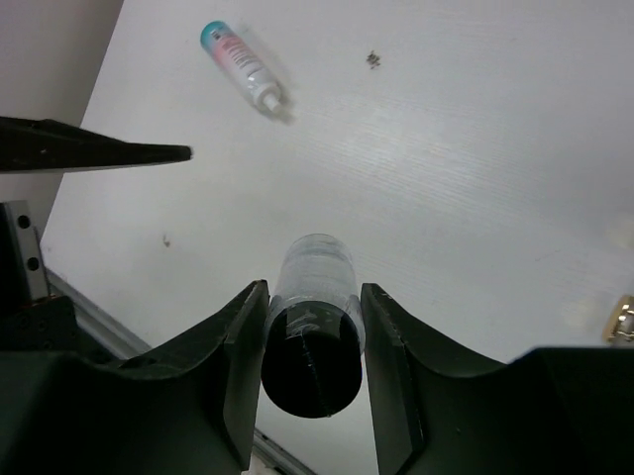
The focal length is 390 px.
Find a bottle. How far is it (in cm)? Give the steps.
Pixel: (232, 54)
Edges: (231, 79), (256, 57)
Span in pixels = √((256 - 231)² + (79 - 57)²) = 33 px
Real span ≈ 4.0 cm
Distance = focal length · real span / span in pixels = 390 · 4.0 / 33 = 47.3 cm
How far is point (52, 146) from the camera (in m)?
0.132
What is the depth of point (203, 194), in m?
0.520
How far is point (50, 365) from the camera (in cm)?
3.4
